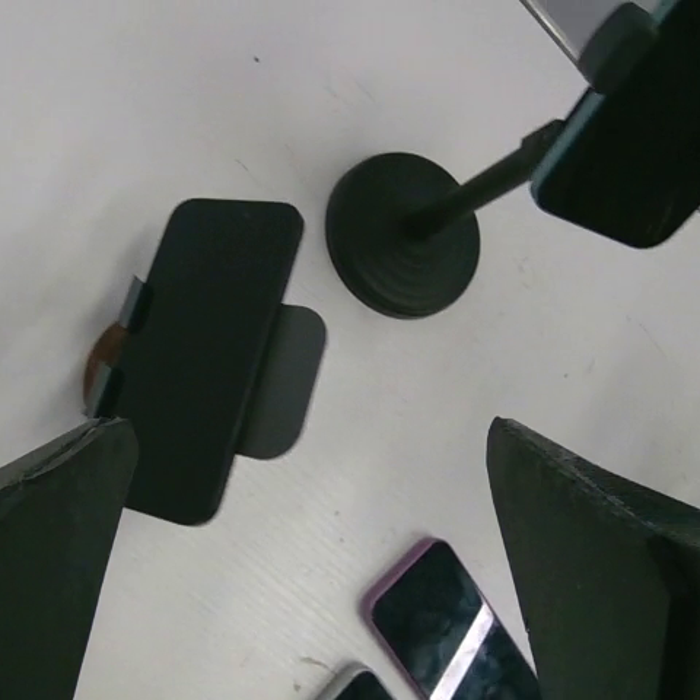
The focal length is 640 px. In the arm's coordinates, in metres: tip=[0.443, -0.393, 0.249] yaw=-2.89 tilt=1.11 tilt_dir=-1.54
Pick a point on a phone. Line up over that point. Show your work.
Phone: at (429, 616)
Going straight down, the gripper lands at: (190, 452)
Offset right in the picture ≈ 0.174 m
Offset up in the picture ≈ -0.095 m
Picture right, in the arm's axes = (cos(yaw), sin(yaw)) = (cos(-2.89), sin(-2.89)) = (-0.969, -0.249)
Picture up, in the arm's axes = (-sin(yaw), cos(yaw)) = (0.249, -0.969)
Move = offset right · picture right + offset up · picture up = 0.174 · (-0.969, -0.249) + (-0.095) · (0.249, -0.969) = (-0.192, 0.049) m
Goal = tip + move = (0.443, -0.393) + (-0.192, 0.049) = (0.251, -0.344) m
Distance to move = √((-0.192)² + 0.049²) = 0.198 m
Already lined up (within 0.02 m)? 0.198 ≥ 0.02, so no
